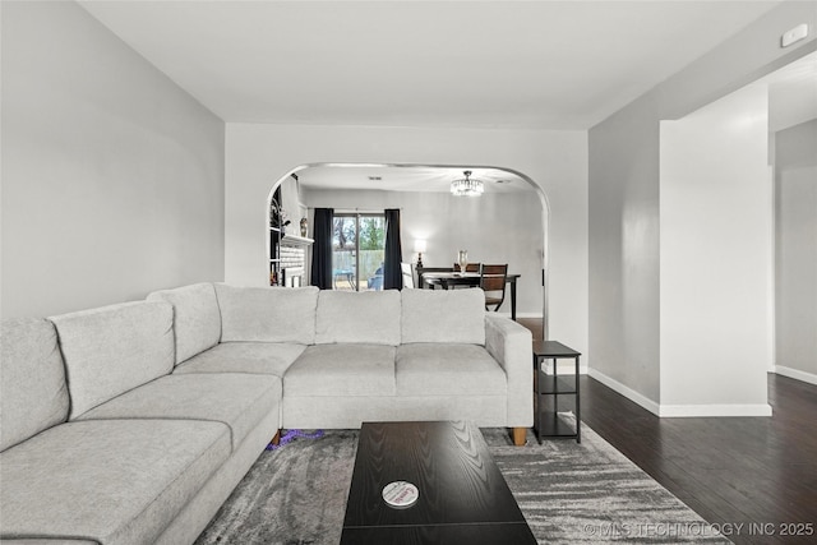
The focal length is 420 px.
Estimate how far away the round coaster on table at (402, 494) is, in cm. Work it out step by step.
Opposite edges: (381, 494), (419, 494)
Actual size ≈ 11.4 cm
Size in pixels = 419 - 381 = 38 px
Depth = focal length × actual size / size in pixels = 420 × 11.4 / 38 = 126.0 cm
